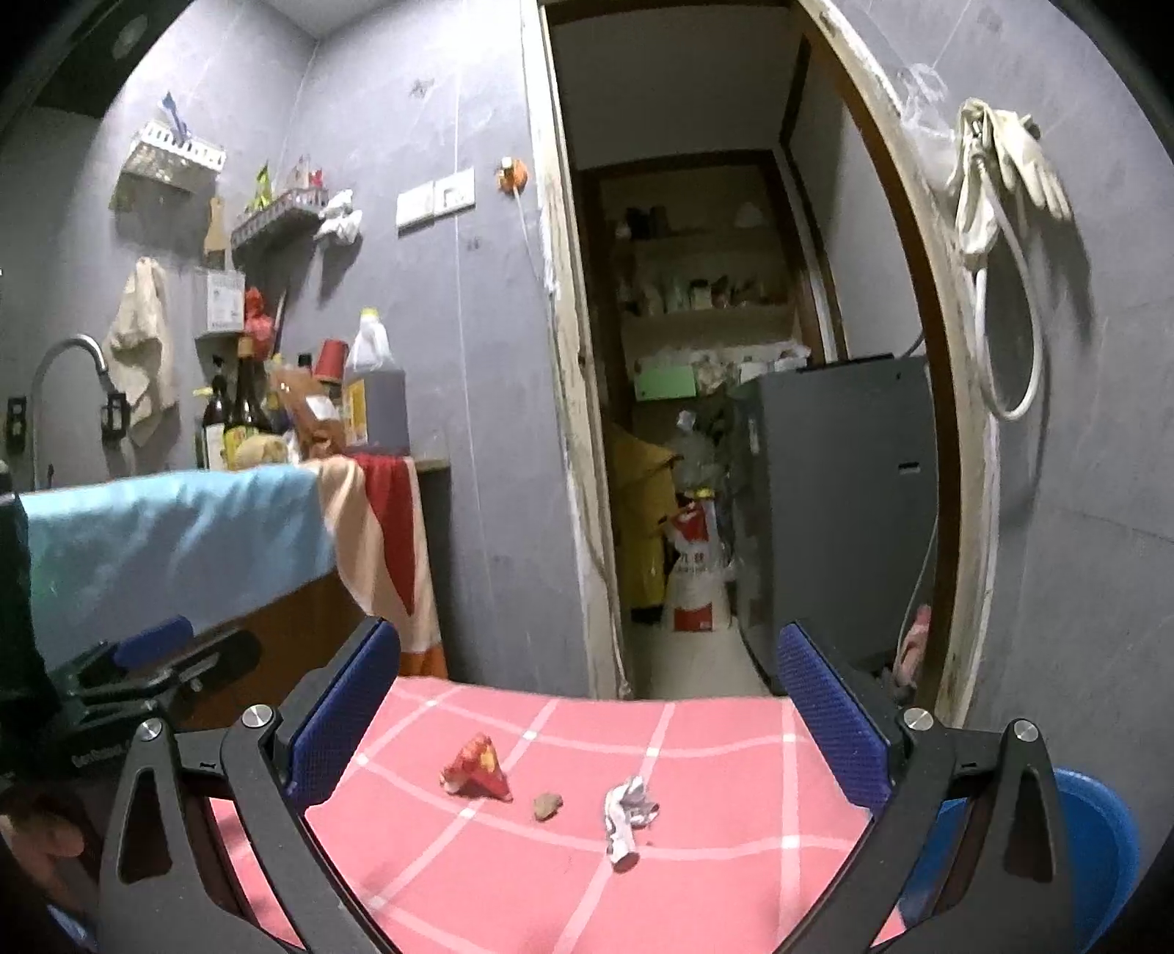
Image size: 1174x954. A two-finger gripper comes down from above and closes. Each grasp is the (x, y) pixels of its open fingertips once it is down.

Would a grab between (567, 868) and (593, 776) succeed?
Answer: No

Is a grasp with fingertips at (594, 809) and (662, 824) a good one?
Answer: Yes

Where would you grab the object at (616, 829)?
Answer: [[589, 823], [657, 835]]

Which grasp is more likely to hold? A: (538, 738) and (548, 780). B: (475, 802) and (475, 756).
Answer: B

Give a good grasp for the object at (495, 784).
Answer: [[458, 798], [505, 761]]

